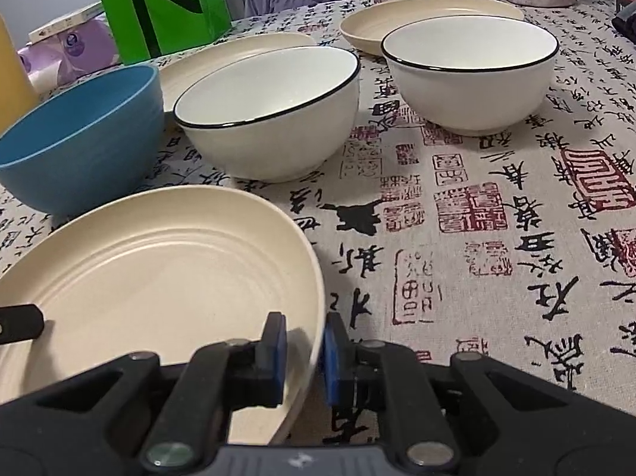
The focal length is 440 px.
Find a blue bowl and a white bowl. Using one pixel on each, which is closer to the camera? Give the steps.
Blue bowl: at (84, 149), depth ≈ 24.7 cm
White bowl: at (266, 117), depth ≈ 22.0 cm
Comparison: 22.0 < 24.7
Closer to the camera: white bowl
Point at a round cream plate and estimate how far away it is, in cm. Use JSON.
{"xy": [176, 76], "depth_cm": 48.9}
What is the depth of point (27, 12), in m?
2.71
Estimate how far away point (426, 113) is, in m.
0.27
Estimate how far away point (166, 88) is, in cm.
48.0
